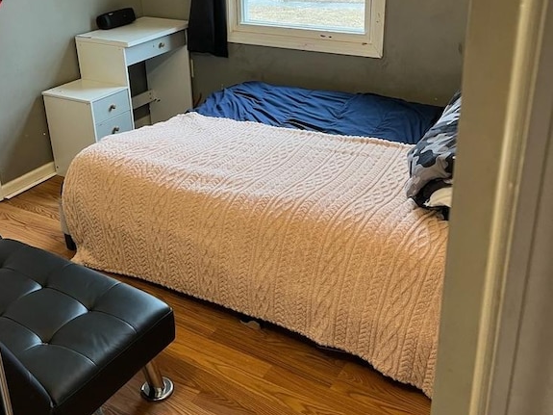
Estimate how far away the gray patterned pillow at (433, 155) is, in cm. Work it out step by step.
Endpoints: (458, 93), (446, 218)
Actual span ≈ 39.7 cm
Apparent span = √((458 - 446)² + (218 - 93)²) = 126 px
Focal length ≈ 600 px
Distance from the camera = focal length × actual span / apparent span = 600 × 39.7 / 126 = 189.0 cm
